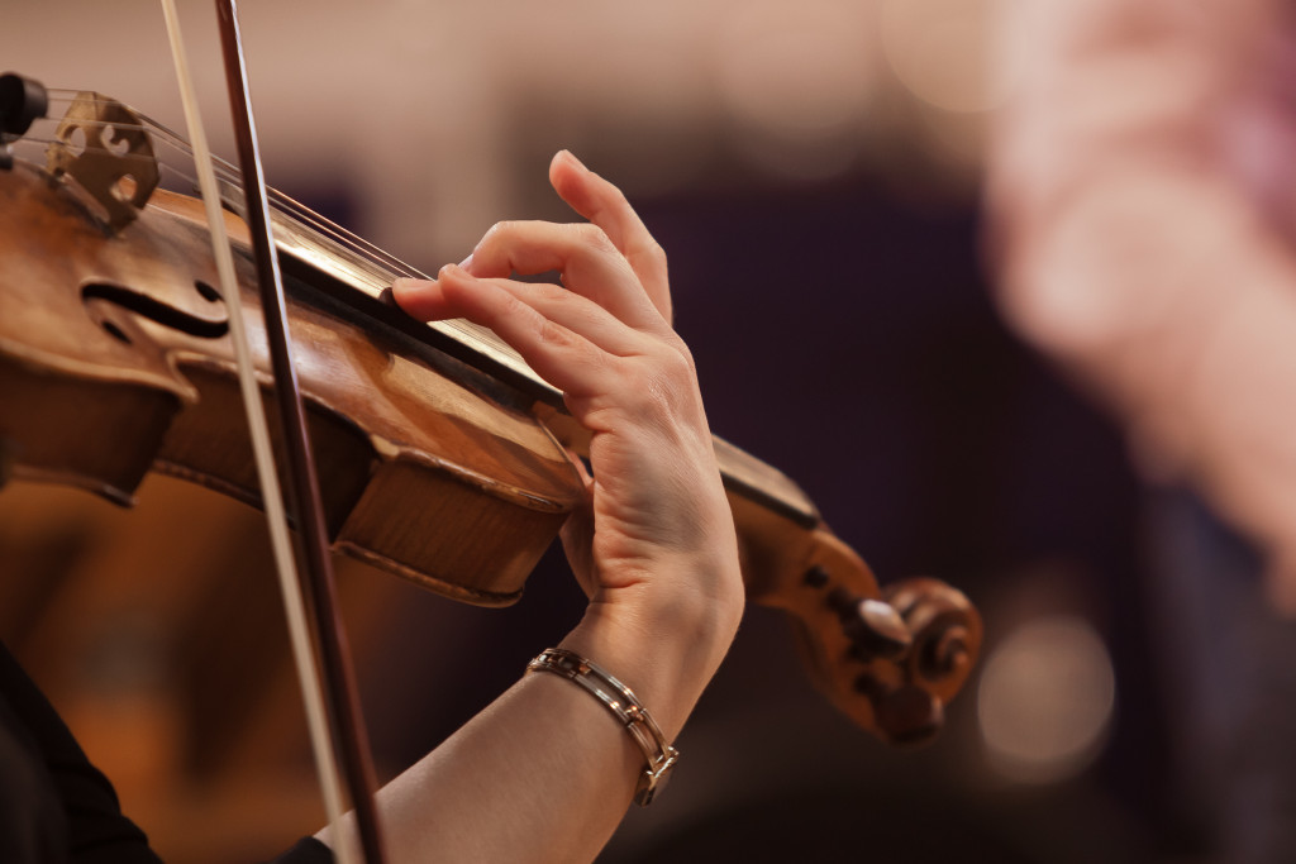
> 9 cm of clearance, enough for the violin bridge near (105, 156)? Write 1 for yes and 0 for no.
1
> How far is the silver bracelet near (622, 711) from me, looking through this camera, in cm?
52.3 cm
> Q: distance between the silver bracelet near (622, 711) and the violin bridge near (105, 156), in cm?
21.9 cm
